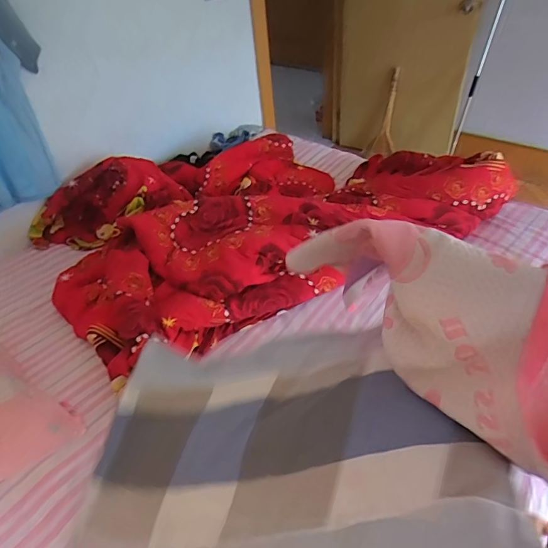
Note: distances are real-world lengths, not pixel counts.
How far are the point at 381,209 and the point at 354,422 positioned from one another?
0.859m

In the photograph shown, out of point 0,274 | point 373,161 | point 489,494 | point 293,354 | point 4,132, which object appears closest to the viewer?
point 489,494

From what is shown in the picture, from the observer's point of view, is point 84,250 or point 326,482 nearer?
point 326,482

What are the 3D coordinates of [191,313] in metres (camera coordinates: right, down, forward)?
(-0.223, 0.107, 1.111)

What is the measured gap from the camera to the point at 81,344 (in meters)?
1.176

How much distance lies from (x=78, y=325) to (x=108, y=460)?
53.8cm

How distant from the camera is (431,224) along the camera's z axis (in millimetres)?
1301

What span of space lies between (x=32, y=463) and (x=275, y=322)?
0.665m

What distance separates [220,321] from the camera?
3.666 ft

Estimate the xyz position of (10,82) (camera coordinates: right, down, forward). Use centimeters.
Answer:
(-79.3, -57.7, 123.0)

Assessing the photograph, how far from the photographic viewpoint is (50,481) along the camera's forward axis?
846mm

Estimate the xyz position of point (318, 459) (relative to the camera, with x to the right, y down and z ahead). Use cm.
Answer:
(6.3, 25.7, 56.8)

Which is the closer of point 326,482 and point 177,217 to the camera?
point 326,482

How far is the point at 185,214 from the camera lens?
4.144 feet

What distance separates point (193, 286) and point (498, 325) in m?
0.824

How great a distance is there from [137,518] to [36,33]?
209.0 cm

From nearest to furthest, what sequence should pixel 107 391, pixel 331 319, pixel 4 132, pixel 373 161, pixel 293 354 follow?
pixel 293 354
pixel 107 391
pixel 331 319
pixel 4 132
pixel 373 161

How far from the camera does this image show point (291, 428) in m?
0.600

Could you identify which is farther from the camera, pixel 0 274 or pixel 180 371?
pixel 0 274

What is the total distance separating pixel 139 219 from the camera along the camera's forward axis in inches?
47.89

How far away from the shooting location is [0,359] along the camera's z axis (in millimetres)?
1129

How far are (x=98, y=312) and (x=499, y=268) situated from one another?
0.972 m

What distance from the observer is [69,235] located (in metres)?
1.519
